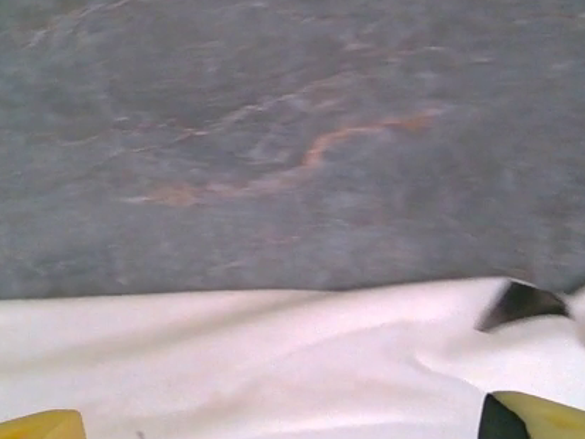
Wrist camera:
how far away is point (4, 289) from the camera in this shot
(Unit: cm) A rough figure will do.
The depth is 23 cm.

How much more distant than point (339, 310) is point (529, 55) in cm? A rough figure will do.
Looks like 7 cm.

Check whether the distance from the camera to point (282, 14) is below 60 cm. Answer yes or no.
Yes

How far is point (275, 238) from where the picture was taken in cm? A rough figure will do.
Depth: 28 cm.

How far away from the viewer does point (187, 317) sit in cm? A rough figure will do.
Around 26 cm.

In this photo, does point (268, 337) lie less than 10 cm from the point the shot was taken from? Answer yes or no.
No

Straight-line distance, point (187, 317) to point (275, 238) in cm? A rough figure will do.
Somewhere around 6 cm.

